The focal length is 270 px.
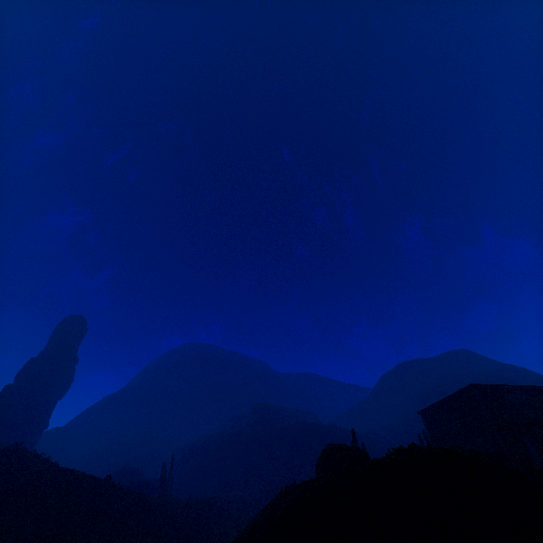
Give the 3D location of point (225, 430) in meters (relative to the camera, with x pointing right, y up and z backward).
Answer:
(-10.34, -35.58, -60.72)

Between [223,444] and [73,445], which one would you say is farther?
[73,445]

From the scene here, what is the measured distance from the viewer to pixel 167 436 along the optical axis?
71.7 m

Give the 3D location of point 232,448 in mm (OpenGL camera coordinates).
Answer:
(-6981, -31988, -49094)

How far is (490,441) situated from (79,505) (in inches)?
1324

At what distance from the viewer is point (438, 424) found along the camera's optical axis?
2694cm

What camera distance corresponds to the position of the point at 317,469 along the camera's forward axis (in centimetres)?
2028

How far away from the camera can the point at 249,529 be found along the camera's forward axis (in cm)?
1570

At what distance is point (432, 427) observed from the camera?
90.7 ft

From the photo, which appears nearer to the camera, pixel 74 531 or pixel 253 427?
pixel 74 531

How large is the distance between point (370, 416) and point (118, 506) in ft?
184

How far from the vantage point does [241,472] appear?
143 ft

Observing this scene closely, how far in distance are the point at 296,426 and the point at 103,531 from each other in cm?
3595

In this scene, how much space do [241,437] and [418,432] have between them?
33.3 m

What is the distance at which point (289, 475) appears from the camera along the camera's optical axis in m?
41.1

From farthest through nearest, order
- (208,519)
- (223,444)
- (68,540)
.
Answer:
(223,444)
(208,519)
(68,540)

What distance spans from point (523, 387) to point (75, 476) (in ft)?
136

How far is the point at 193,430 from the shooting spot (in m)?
73.8

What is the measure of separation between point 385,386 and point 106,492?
64208 mm

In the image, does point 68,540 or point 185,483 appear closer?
point 68,540

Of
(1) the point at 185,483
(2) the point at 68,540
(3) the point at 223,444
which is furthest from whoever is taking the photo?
(3) the point at 223,444

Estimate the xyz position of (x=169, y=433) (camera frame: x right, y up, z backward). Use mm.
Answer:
(-27654, -43718, -73438)

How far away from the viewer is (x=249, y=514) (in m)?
34.2
